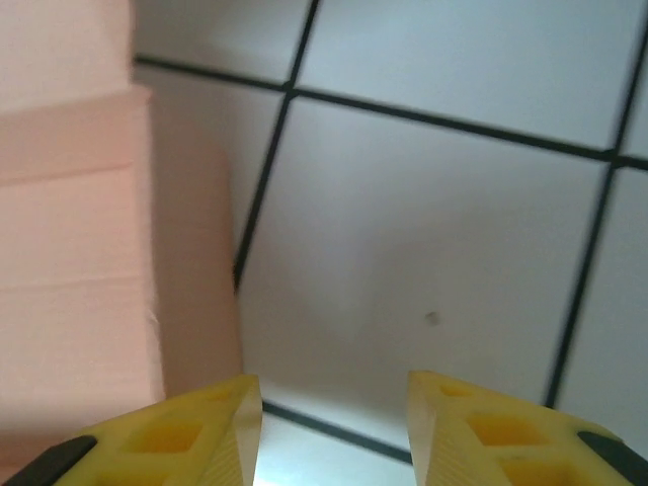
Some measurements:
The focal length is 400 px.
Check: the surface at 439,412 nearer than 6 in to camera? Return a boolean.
true
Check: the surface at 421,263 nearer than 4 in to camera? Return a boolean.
false
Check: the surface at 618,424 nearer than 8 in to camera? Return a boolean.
true
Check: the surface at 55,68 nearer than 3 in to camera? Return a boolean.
false
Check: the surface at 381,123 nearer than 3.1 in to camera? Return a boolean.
false
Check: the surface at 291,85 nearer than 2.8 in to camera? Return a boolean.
false
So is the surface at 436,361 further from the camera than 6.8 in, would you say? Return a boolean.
false
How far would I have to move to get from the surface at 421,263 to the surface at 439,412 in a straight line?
2.3 in
